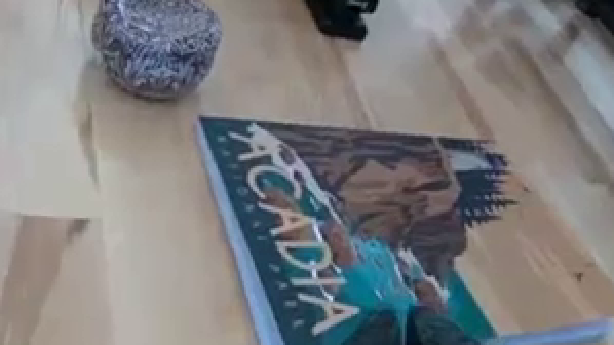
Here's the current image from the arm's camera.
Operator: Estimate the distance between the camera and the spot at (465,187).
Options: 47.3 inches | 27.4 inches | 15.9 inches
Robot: 15.9 inches
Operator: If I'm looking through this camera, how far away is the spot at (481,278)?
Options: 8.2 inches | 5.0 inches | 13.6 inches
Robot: 13.6 inches
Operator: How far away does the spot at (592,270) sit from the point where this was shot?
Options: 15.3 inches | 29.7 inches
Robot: 15.3 inches
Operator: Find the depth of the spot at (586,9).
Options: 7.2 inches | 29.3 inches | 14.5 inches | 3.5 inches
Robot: 29.3 inches
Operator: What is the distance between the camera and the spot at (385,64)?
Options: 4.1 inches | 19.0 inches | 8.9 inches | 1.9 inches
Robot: 19.0 inches
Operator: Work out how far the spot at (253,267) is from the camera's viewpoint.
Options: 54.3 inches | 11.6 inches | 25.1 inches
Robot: 11.6 inches
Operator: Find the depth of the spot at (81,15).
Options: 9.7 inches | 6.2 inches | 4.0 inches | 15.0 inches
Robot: 15.0 inches
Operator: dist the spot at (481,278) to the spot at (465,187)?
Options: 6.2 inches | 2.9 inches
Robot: 2.9 inches
